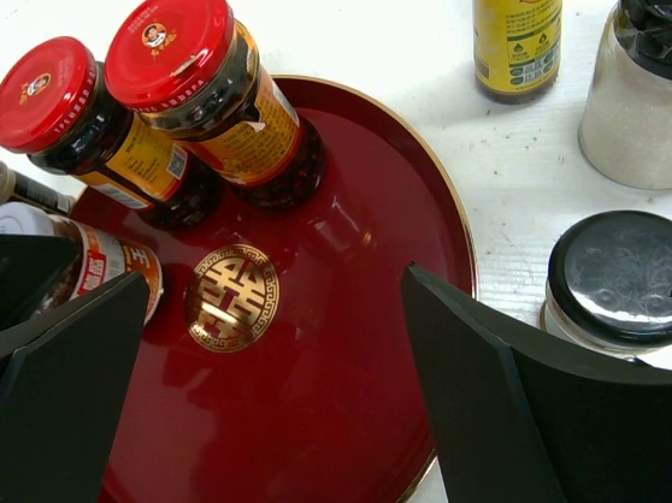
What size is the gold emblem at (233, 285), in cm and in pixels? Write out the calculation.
Actual size ≈ 6.9 cm
Opposite edges: (233, 244), (233, 351)
Size in the image = 351 - 244 = 107 px
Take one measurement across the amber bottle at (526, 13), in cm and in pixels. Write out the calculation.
Actual size ≈ 4.0 cm
Opposite edges: (473, 13), (561, 13)
Size in the image = 561 - 473 = 88 px
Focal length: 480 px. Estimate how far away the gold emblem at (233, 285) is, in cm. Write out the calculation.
Depth = focal length · actual size / size in the image = 480 · 6.9 / 107 = 31.0 cm
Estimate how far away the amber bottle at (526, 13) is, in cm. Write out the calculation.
Depth = focal length · actual size / size in the image = 480 · 4.0 / 88 = 21.8 cm
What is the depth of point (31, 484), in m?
0.08
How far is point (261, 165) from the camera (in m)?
0.26
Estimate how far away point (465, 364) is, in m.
0.10
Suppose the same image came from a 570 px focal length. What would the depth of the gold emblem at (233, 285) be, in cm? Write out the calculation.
Depth = focal length · actual size / size in the image = 570 · 6.9 / 107 = 36.8 cm
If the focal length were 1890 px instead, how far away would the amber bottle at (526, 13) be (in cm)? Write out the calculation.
Depth = focal length · actual size / size in the image = 1890 · 4.0 / 88 = 85.9 cm
